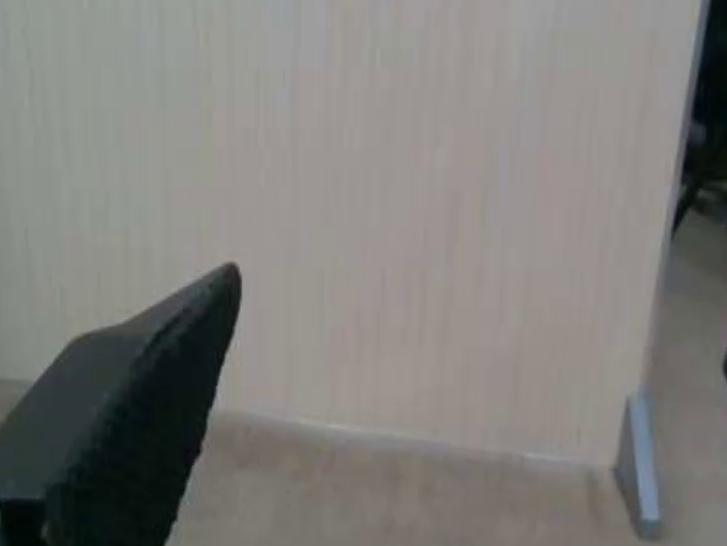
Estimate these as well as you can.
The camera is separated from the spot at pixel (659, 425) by 1.04 metres.
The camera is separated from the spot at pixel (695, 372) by 1.20 metres.
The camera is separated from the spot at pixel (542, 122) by 0.79 metres.
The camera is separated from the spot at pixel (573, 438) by 0.92 metres.
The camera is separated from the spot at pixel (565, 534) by 0.81 metres.
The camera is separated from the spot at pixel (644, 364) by 0.87 metres.
